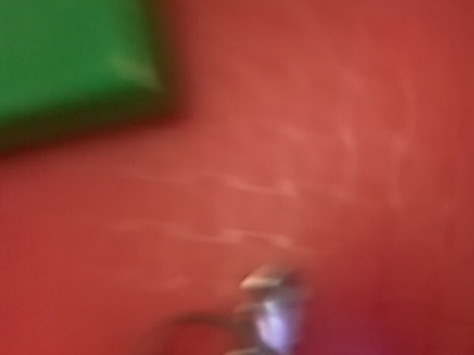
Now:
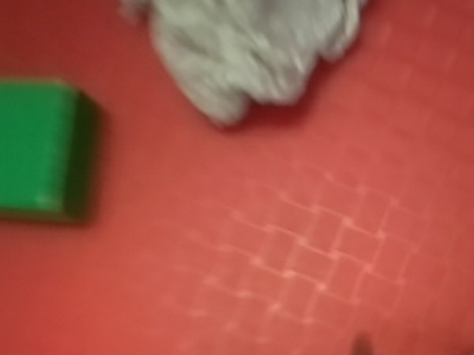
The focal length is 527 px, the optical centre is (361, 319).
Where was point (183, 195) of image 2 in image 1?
[315, 32]
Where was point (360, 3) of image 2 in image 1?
out of view
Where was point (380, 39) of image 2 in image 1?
out of view
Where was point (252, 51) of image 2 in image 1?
out of view
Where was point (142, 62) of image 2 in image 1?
out of view
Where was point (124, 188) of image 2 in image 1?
[223, 46]
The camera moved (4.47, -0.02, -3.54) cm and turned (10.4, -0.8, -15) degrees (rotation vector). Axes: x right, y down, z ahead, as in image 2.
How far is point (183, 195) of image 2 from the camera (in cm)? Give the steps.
Match in image 1: (315, 32)
Lens distortion: too large to triangulate
Depth by eye ≈ 12.0 cm
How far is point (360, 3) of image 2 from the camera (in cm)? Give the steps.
Match in image 1: out of view, so can't triangulate
Depth by eye ≈ 11.4 cm
